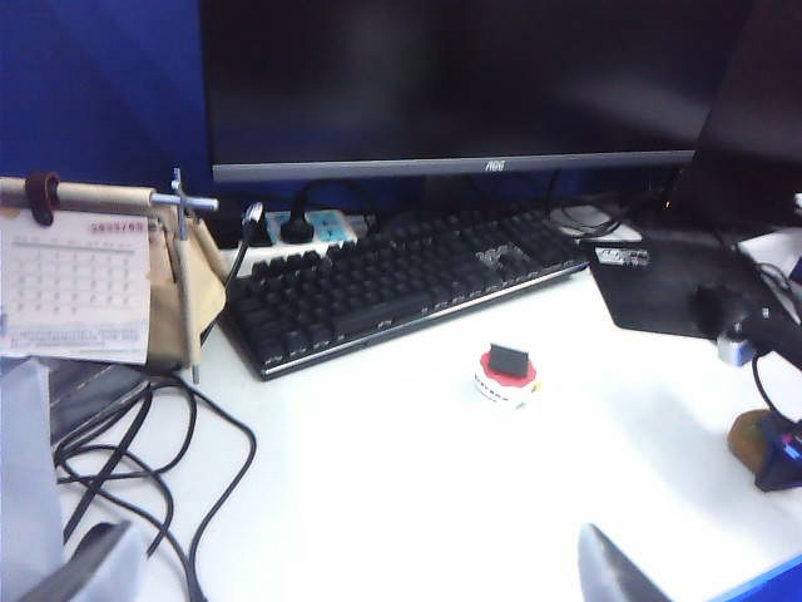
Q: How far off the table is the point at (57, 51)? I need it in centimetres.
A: 20.6
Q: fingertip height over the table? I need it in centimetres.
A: 29.2
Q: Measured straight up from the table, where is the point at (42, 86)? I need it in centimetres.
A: 17.3
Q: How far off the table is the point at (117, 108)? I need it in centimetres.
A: 15.1
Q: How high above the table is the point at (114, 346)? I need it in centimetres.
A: 6.6
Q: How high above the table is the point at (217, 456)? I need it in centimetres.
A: 0.0
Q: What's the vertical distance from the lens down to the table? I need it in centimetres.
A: 37.9
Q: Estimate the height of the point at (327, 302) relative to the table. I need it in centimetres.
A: 3.5
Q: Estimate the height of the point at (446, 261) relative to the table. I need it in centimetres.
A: 4.0
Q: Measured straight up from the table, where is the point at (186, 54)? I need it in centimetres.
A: 20.6
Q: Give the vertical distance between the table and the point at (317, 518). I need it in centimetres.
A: 0.0
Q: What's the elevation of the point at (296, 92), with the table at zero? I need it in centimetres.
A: 21.3
